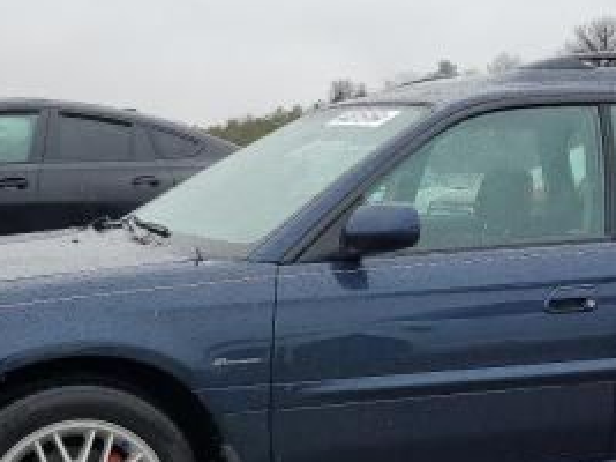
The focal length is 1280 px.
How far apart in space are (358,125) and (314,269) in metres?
0.79

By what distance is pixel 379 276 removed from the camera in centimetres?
385

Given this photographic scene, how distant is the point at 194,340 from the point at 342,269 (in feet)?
1.65

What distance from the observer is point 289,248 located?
3845 mm

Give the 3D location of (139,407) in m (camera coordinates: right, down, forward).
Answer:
(-0.47, 0.50, 3.60)

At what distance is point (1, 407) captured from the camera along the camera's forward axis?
354 cm

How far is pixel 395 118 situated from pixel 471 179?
1.11 feet

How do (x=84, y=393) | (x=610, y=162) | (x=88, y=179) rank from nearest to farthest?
1. (x=84, y=393)
2. (x=610, y=162)
3. (x=88, y=179)

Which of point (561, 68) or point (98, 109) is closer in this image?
point (561, 68)

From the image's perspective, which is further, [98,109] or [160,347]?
[98,109]

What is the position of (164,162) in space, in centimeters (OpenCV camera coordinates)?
(-101, -48, 924)

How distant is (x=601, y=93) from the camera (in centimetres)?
443

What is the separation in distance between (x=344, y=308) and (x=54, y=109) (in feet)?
18.7

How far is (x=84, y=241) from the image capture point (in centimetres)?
443

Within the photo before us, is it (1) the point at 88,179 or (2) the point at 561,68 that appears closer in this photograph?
(2) the point at 561,68

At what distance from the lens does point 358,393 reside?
148 inches

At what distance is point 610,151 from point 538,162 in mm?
280

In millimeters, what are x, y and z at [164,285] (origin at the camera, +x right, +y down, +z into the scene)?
(-410, 157, 3707)

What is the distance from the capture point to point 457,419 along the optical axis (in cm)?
388

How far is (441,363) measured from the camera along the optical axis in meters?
3.85

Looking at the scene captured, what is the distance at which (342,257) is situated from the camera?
3844 millimetres

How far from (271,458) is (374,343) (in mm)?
457

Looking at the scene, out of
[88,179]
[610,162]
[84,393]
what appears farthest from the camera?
[88,179]
